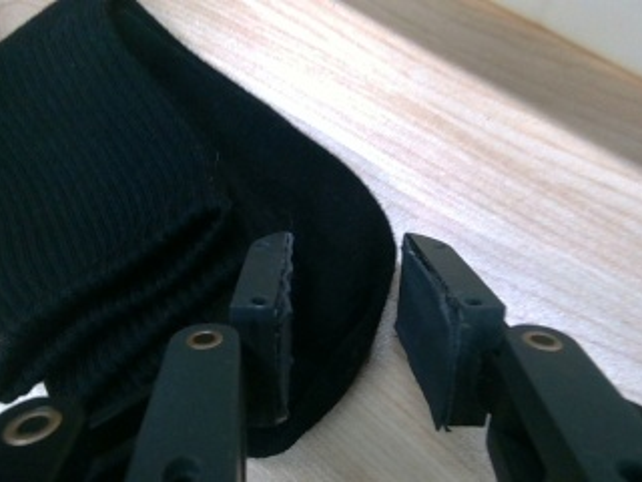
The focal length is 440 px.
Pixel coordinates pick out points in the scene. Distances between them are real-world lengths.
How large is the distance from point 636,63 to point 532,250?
0.06 metres

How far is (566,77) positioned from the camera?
0.13 metres

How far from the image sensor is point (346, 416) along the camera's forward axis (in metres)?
0.11

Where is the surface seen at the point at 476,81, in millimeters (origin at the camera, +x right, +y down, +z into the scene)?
(47, -48, 133)

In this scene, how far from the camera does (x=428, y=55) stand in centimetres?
13.7

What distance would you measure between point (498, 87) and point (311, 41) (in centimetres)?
6.0

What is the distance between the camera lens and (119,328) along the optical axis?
0.10m

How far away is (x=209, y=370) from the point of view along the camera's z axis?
0.06 meters

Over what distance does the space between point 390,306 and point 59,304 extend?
0.07m

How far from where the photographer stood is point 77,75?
123 mm

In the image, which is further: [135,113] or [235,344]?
[135,113]

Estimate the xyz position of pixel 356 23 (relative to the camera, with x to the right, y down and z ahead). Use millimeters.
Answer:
(11, -71, 142)

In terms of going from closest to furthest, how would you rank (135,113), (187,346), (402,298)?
(187,346) < (402,298) < (135,113)

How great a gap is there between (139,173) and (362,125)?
0.217ft

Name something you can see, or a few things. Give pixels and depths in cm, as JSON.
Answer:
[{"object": "cloth", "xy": [85, 171], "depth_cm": 11.0}]

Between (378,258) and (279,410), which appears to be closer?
(279,410)

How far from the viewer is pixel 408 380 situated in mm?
114

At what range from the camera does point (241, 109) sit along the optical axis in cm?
11.6
